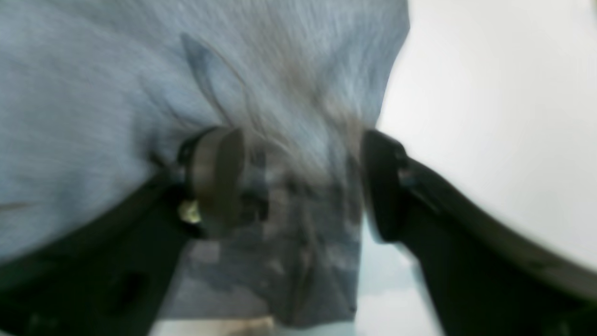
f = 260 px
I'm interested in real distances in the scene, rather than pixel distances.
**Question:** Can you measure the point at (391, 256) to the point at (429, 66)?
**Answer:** They're about 0.141 metres apart.

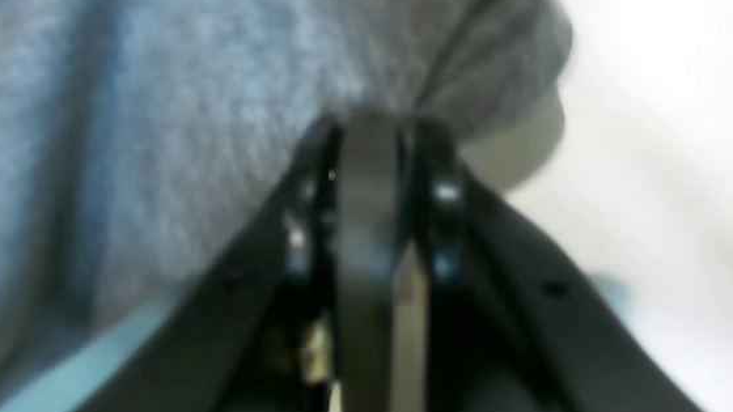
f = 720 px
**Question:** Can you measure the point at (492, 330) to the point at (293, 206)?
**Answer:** They're about 0.033 metres apart.

